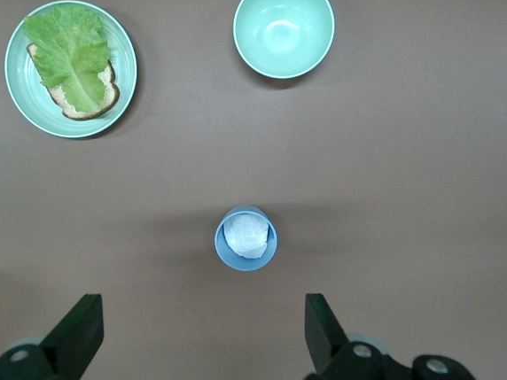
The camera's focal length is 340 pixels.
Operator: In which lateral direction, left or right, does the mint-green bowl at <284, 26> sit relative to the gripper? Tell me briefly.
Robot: Right, no doubt.
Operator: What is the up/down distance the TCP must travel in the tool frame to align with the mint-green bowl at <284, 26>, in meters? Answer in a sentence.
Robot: Move 0.244 m up.
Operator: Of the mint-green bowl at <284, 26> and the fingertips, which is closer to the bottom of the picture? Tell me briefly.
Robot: The fingertips are closer to the bottom edge than the mint-green bowl at <284, 26>.
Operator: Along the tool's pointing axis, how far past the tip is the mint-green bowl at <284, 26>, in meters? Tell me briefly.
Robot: 0.358 m ahead.
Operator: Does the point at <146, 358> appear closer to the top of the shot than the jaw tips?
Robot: No.
